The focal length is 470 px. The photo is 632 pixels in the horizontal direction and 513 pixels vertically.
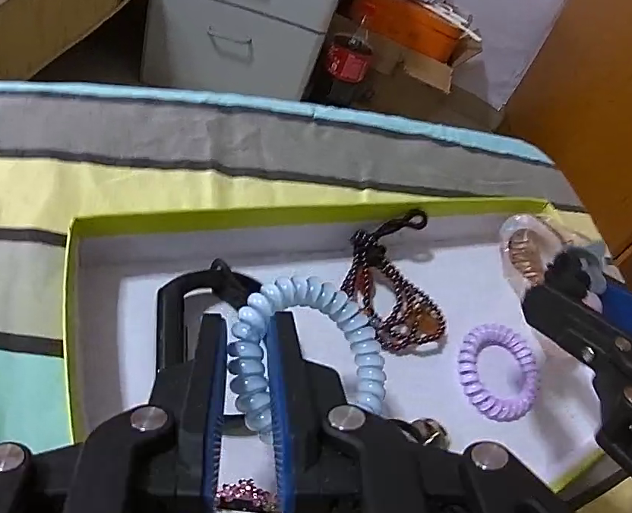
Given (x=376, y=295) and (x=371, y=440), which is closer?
(x=371, y=440)

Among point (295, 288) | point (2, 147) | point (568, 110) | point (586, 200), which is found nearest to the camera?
point (295, 288)

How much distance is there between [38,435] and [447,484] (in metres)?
0.14

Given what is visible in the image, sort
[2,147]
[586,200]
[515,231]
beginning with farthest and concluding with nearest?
1. [586,200]
2. [515,231]
3. [2,147]

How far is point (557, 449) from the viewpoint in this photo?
211 mm

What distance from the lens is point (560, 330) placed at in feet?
0.51

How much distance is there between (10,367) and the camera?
0.14 metres

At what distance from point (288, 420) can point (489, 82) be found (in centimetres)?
148.7

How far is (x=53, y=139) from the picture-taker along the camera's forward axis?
0.694ft

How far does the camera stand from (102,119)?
23.1cm

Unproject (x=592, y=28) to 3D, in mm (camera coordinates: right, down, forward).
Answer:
(708, -525, 907)

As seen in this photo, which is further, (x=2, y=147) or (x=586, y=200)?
(x=586, y=200)

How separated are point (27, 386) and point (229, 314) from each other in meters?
0.09

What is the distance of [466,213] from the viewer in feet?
0.83

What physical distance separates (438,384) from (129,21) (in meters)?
1.04

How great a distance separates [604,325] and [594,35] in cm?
109.5

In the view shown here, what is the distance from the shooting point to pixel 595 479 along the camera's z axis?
0.21 metres

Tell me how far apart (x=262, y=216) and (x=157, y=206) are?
0.06 m

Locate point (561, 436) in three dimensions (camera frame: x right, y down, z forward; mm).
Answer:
(136, 100, 216)

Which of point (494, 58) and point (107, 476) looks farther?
point (494, 58)

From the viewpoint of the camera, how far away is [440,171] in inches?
12.19

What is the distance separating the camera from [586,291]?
6.87 inches

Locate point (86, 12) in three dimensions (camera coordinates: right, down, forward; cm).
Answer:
(-38.7, -41.8, 65.2)
